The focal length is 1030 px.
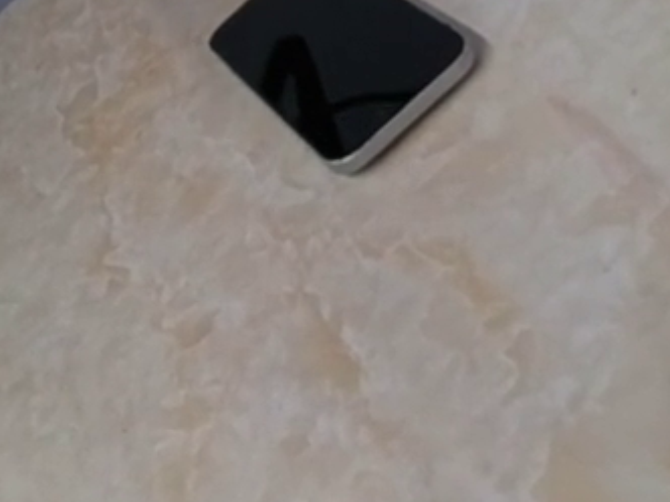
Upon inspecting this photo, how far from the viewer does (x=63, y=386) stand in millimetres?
412

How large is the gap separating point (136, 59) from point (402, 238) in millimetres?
237

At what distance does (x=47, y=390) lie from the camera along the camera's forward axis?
0.42 meters

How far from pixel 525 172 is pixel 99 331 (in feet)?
0.61

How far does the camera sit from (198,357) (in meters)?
0.38

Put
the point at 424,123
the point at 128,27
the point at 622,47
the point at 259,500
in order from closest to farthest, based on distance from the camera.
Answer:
the point at 259,500, the point at 622,47, the point at 424,123, the point at 128,27

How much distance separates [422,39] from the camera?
39.2cm

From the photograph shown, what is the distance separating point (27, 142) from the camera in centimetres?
54.7

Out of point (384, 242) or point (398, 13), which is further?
point (398, 13)

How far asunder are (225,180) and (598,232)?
0.17 meters

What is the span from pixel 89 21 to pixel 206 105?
16.2 cm

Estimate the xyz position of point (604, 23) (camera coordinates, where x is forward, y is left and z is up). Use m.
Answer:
(0.360, -0.096, 0.082)

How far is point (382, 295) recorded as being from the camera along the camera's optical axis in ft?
1.13

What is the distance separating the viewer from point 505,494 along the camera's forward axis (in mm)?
279

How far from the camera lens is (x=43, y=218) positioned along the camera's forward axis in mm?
492

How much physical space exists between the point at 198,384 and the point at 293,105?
120mm

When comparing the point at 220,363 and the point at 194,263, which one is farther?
the point at 194,263

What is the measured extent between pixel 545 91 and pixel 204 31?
0.693 feet

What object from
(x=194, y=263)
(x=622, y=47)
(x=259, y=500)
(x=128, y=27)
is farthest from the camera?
(x=128, y=27)

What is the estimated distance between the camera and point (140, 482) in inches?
14.07

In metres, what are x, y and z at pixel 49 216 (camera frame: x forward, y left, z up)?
(0.491, 0.139, 0.017)

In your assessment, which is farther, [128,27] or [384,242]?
[128,27]

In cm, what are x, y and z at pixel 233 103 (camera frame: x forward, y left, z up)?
(45.7, 4.5, 6.6)
